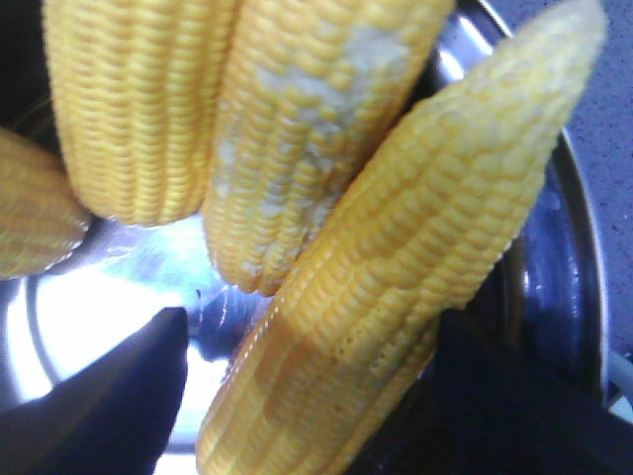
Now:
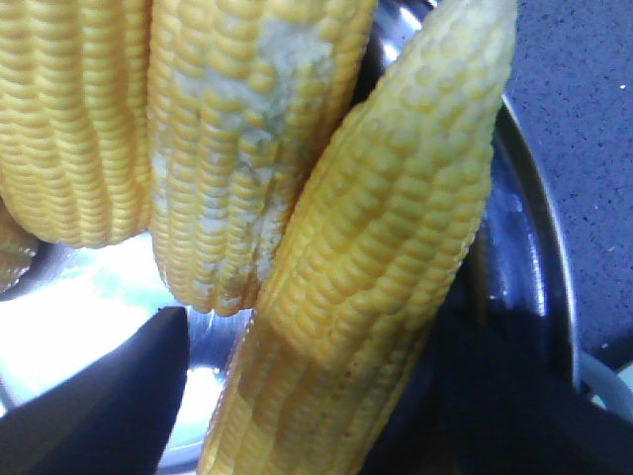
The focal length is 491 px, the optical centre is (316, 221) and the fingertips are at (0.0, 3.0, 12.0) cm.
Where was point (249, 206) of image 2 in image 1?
[308, 193]
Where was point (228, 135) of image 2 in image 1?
[301, 127]
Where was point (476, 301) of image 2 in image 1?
[511, 294]
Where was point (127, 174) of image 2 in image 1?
[187, 159]
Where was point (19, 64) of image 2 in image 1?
[119, 48]
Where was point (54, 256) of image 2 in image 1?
[105, 233]
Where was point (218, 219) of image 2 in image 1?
[276, 204]
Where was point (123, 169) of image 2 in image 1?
[184, 154]
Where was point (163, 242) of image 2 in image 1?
[218, 225]
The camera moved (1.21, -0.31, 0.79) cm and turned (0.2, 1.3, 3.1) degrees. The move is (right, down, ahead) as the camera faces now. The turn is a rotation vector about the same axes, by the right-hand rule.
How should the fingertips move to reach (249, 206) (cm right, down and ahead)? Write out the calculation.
Match in image 1: (308, 193)
Lens distortion: small
Corrected for the turn = (308, 193) rotated by (-0.2, -1.3, -3.1) degrees = (295, 195)
Parallax in x = 295 - 249 = 46 px
Pixels from centre = 295 - 316 = -21 px
Depth = (focal length · move right - pixels from centre · move ahead) / parallax = (491 · 1.21 - (-21) · 0.79) / 46 = (594.11 - (-16.59)) / 46 = 610.7 / 46 = 13.3 cm
Right of the camera = (x - centre x) · depth / focal length = (249 - 316) · 13.3 / 491 = -1.8 cm
Down from the camera = (y - centre y) · depth / focal length = (206 - 221) · 13.3 / 491 = -0.4 cm
Offset = (right, down, depth) - fingertips = (-1.8, -0.4, 13.3) - (0.0, 3.0, 12.0) = (-1.8, -3.4, 1.3) cm
If I closed now, would that point be between the fingertips? no
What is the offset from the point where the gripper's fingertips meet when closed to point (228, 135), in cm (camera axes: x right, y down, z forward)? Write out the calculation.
Match in image 1: (301, 127)
Lens distortion: small
Corrected for the turn = (301, 127) rotated by (-0.2, -1.3, -3.1) degrees = (285, 130)
Parallax in x = 285 - 228 = 57 px
Pixels from centre = 285 - 316 = -31 px
Depth = (focal length · move right - pixels from centre · move ahead) / parallax = (491 · 1.21 - (-31) · 0.79) / 57 = (594.11 - (-24.49)) / 57 = 618.6 / 57 = 10.9 cm
Right of the camera = (x - centre x) · depth / focal length = (228 - 316) · 10.9 / 491 = -2.0 cm
Down from the camera = (y - centre y) · depth / focal length = (135 - 221) · 10.9 / 491 = -1.9 cm
Offset = (right, down, depth) - fingertips = (-2.0, -1.9, 10.9) - (0.0, 3.0, 12.0) = (-2.0, -4.9, -1.1) cm
If I closed now, would that point be between the fingertips? no
